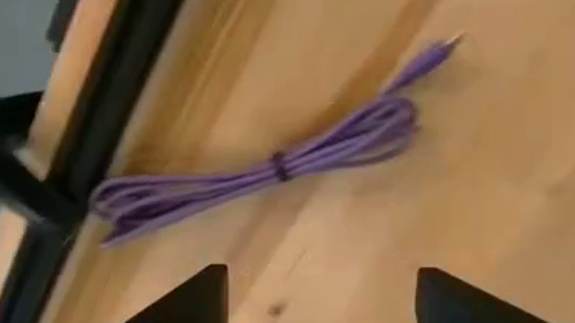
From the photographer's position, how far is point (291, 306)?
0.254m

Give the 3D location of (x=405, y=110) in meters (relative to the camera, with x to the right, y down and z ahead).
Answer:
(0.051, -0.022, 0.222)

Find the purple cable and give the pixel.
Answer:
[258, 176]

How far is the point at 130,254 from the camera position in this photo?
0.870ft

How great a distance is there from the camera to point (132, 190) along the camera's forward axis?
0.241 metres

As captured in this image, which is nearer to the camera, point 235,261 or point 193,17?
point 193,17

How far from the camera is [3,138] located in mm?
248

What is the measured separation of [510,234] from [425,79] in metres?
0.080

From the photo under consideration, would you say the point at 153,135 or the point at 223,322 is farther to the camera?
the point at 153,135

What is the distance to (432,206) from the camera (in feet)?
0.759

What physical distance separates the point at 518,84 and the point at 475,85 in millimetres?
17

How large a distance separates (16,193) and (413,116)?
18.6cm

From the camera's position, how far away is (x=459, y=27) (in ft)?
0.706

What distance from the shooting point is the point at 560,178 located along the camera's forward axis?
8.62 inches

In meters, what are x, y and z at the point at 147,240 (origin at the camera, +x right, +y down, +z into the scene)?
(-0.074, 0.042, 0.261)

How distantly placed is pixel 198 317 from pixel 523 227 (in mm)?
190

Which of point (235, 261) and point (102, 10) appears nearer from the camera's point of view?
point (102, 10)

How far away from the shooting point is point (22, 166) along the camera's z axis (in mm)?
243
